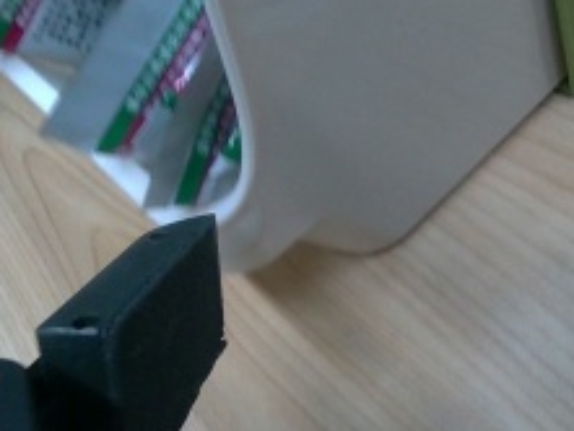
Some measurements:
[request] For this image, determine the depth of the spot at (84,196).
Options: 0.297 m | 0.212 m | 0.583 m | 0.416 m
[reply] 0.212 m
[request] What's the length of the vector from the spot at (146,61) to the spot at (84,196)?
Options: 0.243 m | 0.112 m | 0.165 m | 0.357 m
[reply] 0.112 m
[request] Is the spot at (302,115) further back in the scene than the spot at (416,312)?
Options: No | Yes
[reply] No
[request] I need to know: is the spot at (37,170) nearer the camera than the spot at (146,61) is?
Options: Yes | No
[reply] No
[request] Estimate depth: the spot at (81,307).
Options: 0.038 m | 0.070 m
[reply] 0.070 m
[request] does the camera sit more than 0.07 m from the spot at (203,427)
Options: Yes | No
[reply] Yes
